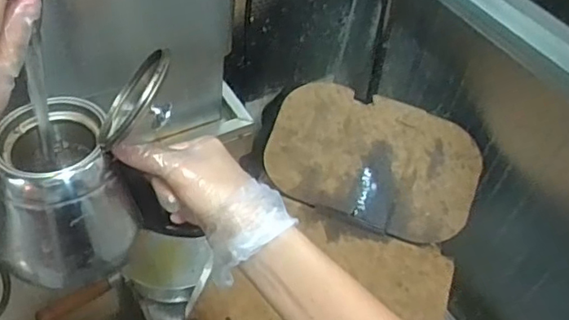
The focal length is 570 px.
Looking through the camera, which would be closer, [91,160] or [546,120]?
[91,160]

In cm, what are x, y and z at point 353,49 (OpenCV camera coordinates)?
(12.5, -21.2, 110.4)

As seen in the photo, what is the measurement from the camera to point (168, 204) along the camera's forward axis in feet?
1.338

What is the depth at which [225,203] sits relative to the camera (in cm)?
38.7

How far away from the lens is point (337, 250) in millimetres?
881

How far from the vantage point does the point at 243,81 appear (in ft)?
3.283

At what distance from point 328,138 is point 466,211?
22.9cm

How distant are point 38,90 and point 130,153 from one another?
0.076 metres

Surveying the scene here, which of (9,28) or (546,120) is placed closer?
(9,28)

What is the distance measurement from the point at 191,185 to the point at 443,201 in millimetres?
597

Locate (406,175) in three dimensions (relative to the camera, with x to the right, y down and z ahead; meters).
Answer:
(0.179, 0.021, 0.907)

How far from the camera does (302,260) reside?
387 mm

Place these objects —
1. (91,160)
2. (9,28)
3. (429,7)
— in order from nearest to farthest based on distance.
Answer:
1. (9,28)
2. (91,160)
3. (429,7)

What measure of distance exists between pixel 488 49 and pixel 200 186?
1.950 ft

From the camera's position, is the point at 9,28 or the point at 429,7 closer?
the point at 9,28

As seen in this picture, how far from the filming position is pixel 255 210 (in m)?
0.389

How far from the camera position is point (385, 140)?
0.916 metres

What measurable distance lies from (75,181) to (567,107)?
61.9 cm

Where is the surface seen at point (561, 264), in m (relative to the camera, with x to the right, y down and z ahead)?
(0.389, 0.147, 0.895)

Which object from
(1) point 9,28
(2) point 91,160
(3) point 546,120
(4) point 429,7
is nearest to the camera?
(1) point 9,28

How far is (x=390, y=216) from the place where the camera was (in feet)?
2.959

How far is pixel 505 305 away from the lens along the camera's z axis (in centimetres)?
100.6

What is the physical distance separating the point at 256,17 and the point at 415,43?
0.881ft
